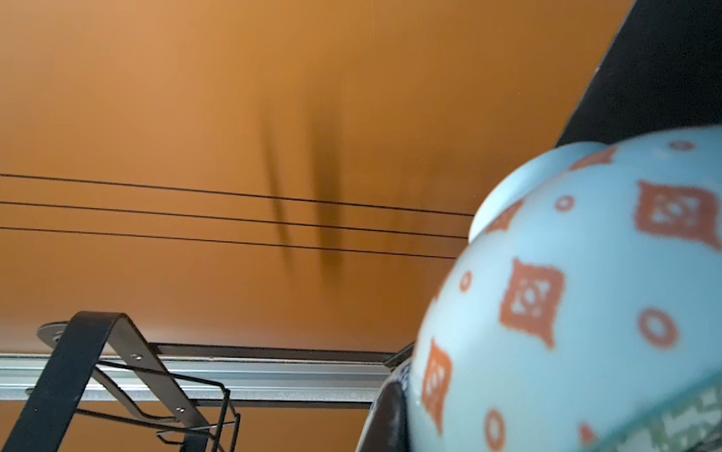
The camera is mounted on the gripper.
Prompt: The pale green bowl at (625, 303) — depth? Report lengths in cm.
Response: Roughly 5.3 centimetres

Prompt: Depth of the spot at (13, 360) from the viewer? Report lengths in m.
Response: Roughly 0.682 metres

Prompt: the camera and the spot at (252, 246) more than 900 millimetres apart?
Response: No

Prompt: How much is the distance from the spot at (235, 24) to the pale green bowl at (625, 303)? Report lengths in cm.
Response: Roughly 22.6 centimetres

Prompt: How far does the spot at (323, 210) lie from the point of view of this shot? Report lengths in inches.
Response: Roughly 14.2 inches

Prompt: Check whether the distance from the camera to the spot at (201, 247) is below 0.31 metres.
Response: No

